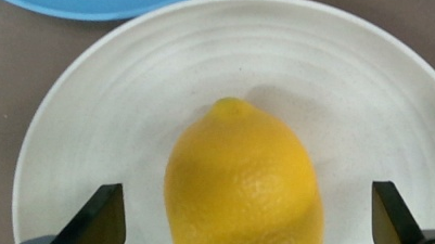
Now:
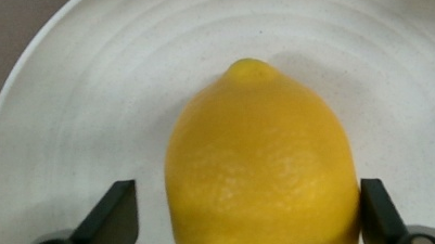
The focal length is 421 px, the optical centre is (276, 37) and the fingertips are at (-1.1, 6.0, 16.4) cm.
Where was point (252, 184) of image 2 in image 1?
[230, 204]
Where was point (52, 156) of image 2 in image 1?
[71, 176]
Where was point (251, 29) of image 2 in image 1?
[232, 67]
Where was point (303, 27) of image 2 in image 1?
[275, 64]
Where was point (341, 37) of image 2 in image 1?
[307, 71]
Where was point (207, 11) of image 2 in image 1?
[195, 53]
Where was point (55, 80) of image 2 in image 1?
[71, 117]
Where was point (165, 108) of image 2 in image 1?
[163, 134]
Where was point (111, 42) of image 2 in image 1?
[115, 83]
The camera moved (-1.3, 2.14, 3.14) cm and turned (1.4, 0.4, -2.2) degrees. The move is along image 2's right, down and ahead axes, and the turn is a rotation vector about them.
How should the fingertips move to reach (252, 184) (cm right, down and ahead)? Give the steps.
Same point in image 1: (230, 204)
Lens distortion: small
With the camera's turn undone = (230, 204) rotated by (-1.4, -0.4, 2.2) degrees = (220, 214)
Disparity in x = 220 - 252 = -32 px
Pixels from centre = 220 - 276 = -56 px
Depth = (focal length * move right - pixels from centre * move ahead) / disparity = (421 * (-1.3) - (-56) * 3.14) / (-32) = (-547.3 - (-175.84)) / (-32) = -371.46 / (-32) = 11.6 cm
Right of the camera = (x - centre x) * depth / focal length = (252 - 276) * 11.6 / 421 = -0.7 cm
Down from the camera = (y - centre y) * depth / focal length = (184 - 37) * 11.6 / 421 = 4.1 cm
Offset = (right, down, depth) - fingertips = (-0.7, 4.1, 11.6) - (-1.1, 6.0, 16.4) = (0.4, -1.9, -4.8) cm
Between the fingers? no
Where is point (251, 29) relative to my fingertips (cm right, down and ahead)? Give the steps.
Same point in image 1: (232, 67)
Lens distortion: small
With the camera's turn undone = (232, 67) rotated by (-1.4, -0.4, 2.2) degrees = (228, 76)
Disparity in y = 76 - 29 = 47 px
Pixels from centre = 76 - 37 = 39 px
Depth = (focal length * move down - pixels from centre * move ahead) / disparity = (421 * 2.14 - 39 * 3.14) / 47 = (900.94 - 122.46) / 47 = 778.48 / 47 = 16.6 cm
Right of the camera = (x - centre x) * depth / focal length = (251 - 276) * 16.6 / 421 = -1.0 cm
Down from the camera = (y - centre y) * depth / focal length = (29 - 37) * 16.6 / 421 = -0.3 cm
Offset = (right, down, depth) - fingertips = (-1.0, -0.3, 16.6) - (-1.1, 6.0, 16.4) = (0.1, -6.3, 0.2) cm
Between the fingers? no
